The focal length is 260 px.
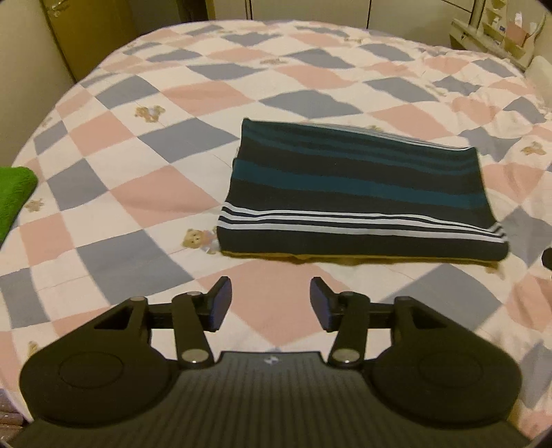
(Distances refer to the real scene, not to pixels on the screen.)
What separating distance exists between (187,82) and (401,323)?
25.96 inches

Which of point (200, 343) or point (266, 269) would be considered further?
point (266, 269)

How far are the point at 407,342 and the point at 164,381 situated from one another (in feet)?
0.217

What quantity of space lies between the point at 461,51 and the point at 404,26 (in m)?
1.015

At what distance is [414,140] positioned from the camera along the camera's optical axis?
0.415m

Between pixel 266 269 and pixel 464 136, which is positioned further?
pixel 464 136

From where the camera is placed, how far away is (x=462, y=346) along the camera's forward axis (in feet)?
0.173

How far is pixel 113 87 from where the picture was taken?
1.778ft

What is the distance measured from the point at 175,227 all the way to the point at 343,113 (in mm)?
396

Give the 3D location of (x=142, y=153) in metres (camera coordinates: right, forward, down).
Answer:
(-0.261, 0.457, -0.134)

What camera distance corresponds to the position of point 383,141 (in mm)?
409

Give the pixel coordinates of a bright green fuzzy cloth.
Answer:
(14, 193)

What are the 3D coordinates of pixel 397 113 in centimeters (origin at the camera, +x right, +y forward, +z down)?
(27.7, 49.6, -23.9)

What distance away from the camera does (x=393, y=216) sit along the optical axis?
322 mm

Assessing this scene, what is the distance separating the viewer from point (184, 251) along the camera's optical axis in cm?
35.2

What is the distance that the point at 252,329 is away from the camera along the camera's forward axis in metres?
0.292

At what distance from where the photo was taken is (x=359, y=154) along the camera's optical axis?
0.400 meters

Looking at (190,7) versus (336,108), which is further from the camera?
(190,7)
